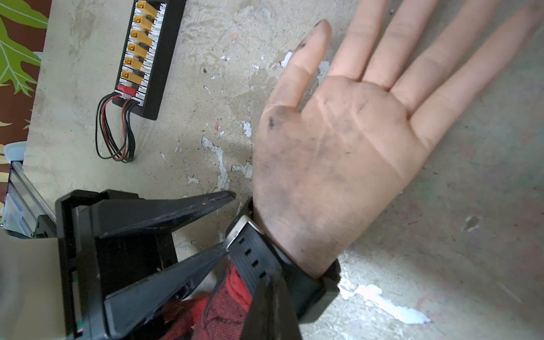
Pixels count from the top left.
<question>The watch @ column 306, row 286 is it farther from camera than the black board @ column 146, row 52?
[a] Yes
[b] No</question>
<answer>b</answer>
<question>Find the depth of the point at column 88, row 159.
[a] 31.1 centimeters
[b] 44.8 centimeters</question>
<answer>a</answer>
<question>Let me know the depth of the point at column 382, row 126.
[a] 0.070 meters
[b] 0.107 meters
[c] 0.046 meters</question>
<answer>b</answer>
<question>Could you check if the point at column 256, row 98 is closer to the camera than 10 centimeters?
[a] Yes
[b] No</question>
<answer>b</answer>
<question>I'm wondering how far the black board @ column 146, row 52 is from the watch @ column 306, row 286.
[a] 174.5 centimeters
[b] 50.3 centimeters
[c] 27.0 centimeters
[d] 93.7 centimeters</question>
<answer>c</answer>
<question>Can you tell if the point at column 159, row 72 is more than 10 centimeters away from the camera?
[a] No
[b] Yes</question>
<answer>b</answer>
